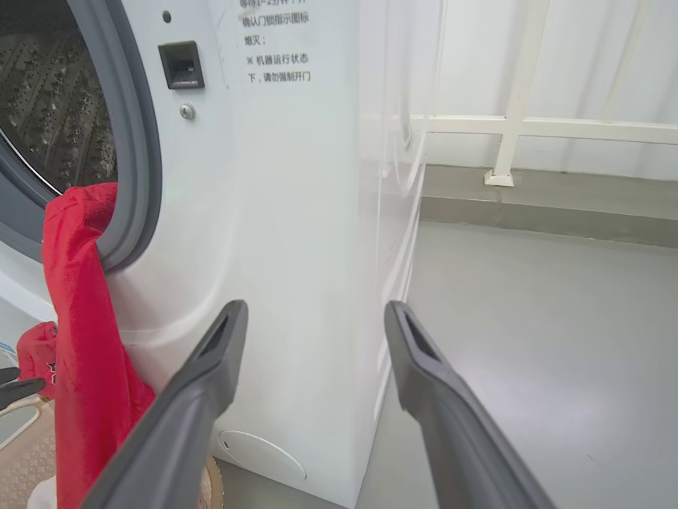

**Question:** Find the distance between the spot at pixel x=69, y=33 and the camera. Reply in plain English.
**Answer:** I'd say 18.0 in.

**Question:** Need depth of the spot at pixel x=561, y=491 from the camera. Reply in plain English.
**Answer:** Around 16.2 in.

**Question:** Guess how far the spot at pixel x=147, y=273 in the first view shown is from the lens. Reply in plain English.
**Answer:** The depth is 10.5 in.

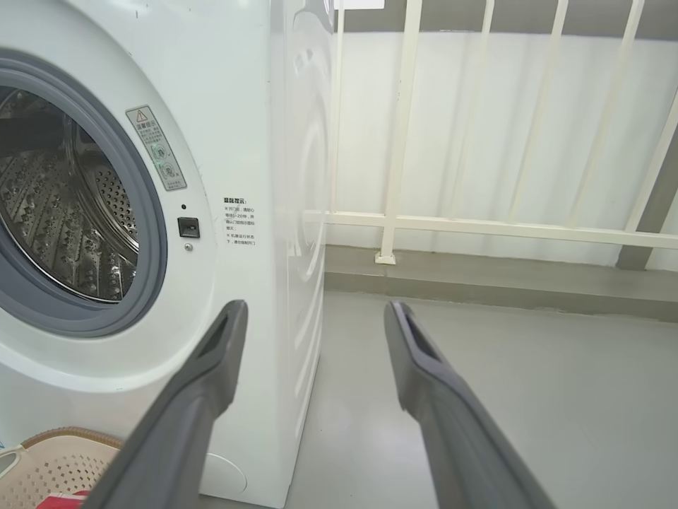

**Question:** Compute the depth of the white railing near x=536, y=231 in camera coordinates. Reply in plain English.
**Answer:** Around 46.1 in.

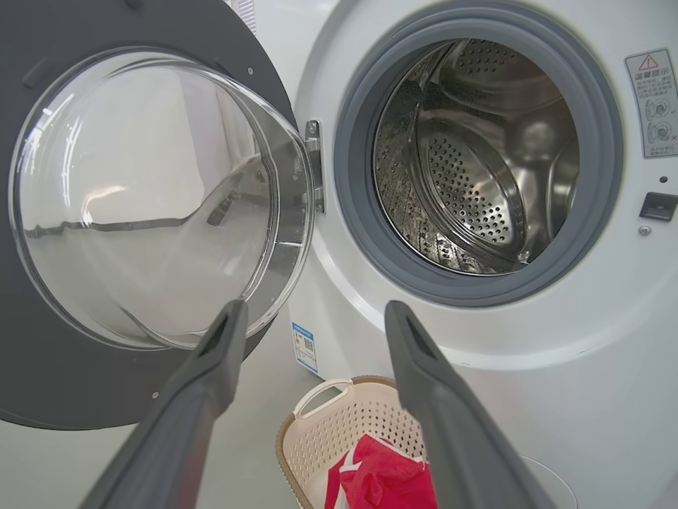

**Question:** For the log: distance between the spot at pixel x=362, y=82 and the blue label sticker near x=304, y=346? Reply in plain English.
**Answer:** Around 19.7 in, point to point.

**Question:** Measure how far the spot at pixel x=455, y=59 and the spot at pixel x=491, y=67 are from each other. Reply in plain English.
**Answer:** Best guess: 2.5 in.

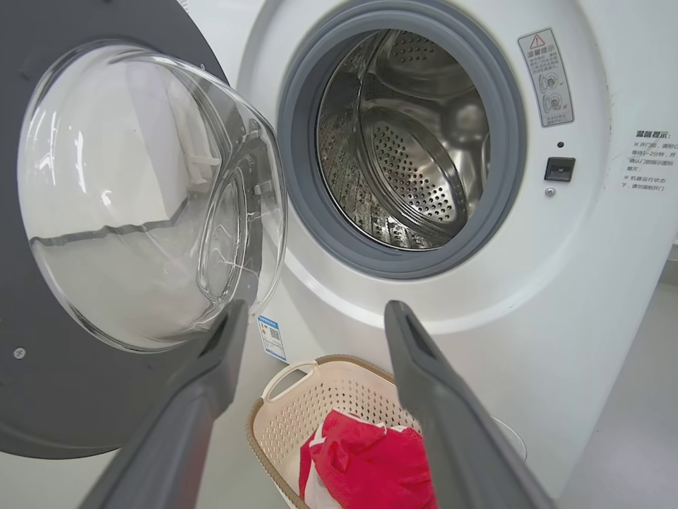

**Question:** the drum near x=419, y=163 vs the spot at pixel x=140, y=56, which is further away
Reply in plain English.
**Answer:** It's the drum near x=419, y=163.

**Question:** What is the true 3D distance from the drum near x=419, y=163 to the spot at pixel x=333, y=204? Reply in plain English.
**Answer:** The distance is about 10.5 in.

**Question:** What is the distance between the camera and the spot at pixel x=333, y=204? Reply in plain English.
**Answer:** About 23.4 in from the camera.

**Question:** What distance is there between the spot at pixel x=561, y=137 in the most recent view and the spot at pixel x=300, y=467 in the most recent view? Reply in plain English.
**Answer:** I'd say 20.2 in.

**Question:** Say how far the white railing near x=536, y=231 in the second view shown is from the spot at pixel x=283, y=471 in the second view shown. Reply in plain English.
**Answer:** Somewhere around 41.9 in.

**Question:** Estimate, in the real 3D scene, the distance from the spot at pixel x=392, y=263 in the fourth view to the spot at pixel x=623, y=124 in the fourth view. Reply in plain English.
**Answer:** It comes to 11.1 in.

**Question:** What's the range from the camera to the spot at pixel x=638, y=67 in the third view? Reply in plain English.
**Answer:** Looks like 10.9 in.

